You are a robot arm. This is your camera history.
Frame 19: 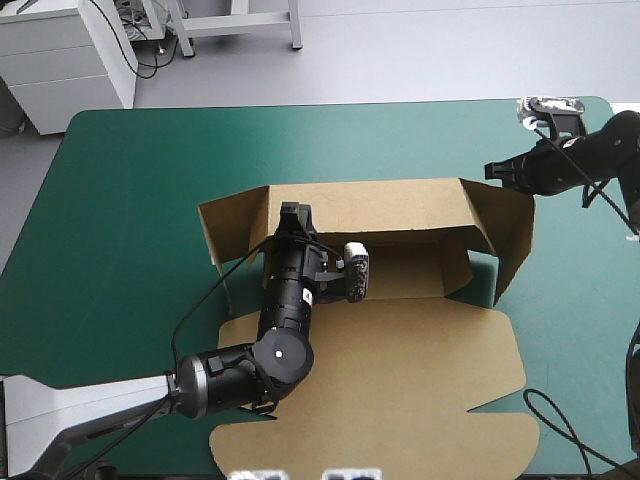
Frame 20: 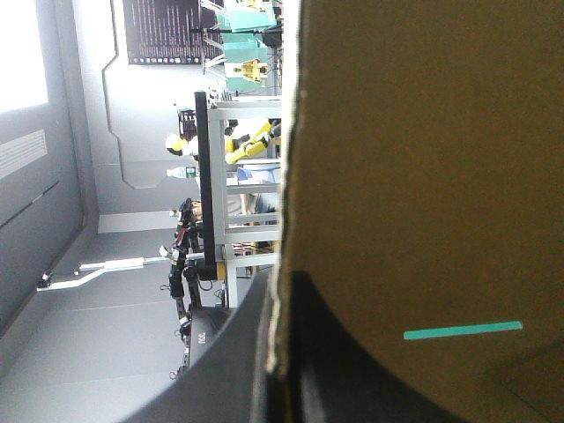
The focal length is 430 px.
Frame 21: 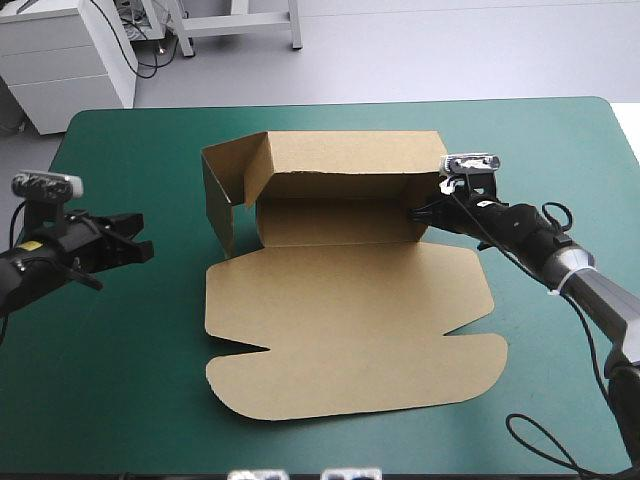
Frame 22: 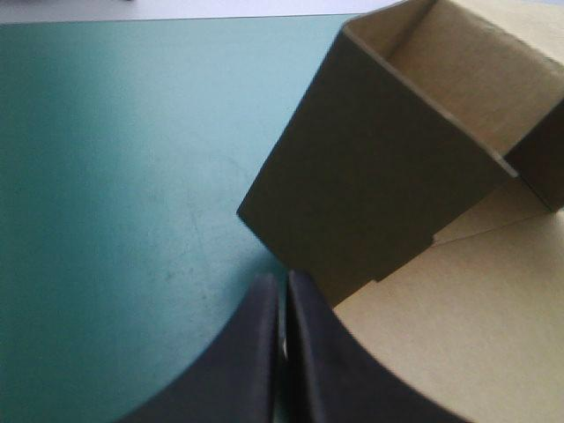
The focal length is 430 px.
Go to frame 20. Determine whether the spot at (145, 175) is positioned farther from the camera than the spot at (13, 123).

Yes.

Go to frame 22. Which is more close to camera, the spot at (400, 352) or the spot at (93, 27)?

That's the spot at (400, 352).

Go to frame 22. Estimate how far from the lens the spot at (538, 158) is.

Somewhere near 0.49 meters.

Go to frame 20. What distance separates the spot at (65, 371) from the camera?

Somewhere near 3.57 meters.

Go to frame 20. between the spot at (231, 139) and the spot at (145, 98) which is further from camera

I think the spot at (145, 98).

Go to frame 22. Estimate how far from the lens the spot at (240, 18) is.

Looks like 0.63 meters.

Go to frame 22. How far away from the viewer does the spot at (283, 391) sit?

Depth: 0.32 meters.

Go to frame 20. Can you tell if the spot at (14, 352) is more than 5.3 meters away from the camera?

No.

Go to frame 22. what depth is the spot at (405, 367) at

Depth: 0.36 meters.

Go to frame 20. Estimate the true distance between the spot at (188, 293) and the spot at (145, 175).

Roughly 3.55 meters.

